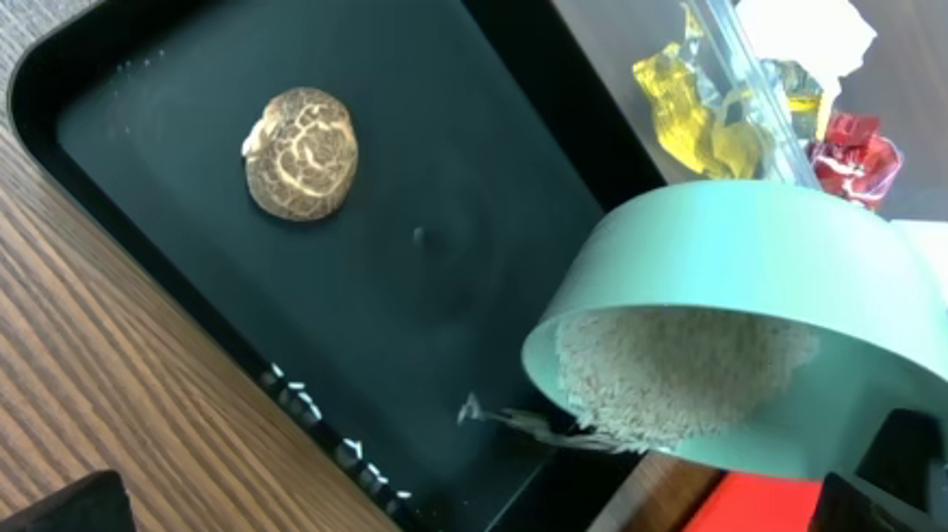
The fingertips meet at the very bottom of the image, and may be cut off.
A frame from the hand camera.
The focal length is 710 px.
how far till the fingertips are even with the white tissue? 30.6 cm.
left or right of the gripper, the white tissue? Right.
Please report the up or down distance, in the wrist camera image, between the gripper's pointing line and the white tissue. 1.9 cm up.
